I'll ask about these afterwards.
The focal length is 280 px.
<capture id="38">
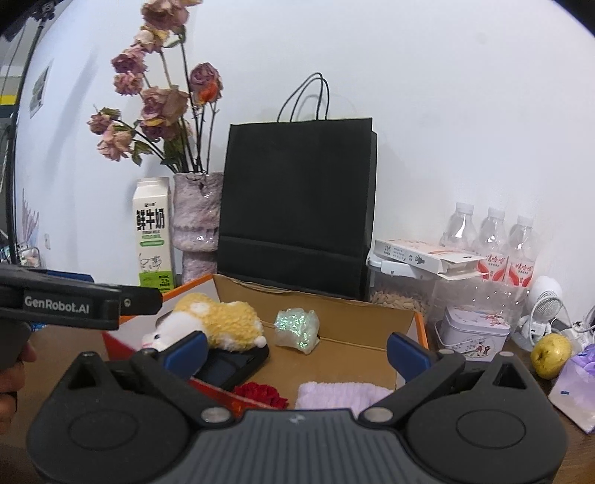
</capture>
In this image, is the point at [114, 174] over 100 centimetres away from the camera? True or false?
False.
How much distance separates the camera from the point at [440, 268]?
31.4 centimetres.
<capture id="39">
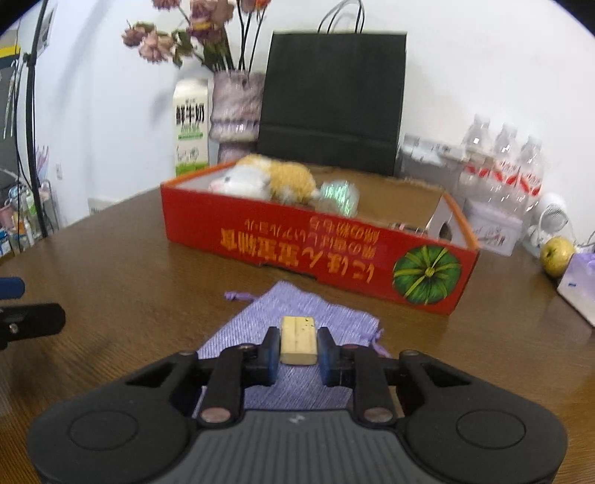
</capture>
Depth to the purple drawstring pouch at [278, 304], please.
21.1 centimetres.
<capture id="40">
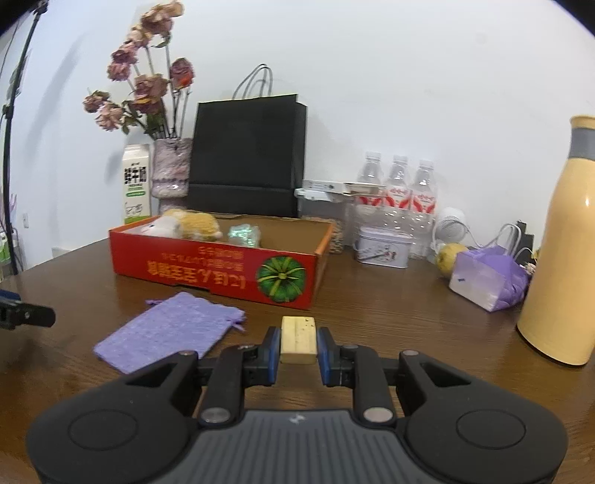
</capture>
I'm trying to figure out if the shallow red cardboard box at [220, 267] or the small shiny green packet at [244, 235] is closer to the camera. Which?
The shallow red cardboard box.
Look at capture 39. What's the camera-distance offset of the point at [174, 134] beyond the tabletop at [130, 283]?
23.4 centimetres.
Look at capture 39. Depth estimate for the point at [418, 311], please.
23.0 centimetres.
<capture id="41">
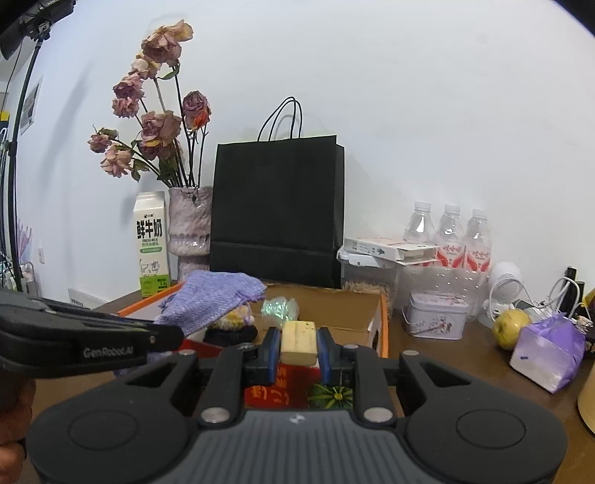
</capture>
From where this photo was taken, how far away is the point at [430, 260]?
41.0 centimetres.
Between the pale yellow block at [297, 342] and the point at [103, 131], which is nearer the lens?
The pale yellow block at [297, 342].
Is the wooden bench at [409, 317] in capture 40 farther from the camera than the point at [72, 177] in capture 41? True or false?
False.
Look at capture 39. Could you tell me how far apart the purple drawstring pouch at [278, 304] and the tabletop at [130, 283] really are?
14.9 centimetres.
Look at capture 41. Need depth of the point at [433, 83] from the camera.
43.6 centimetres.
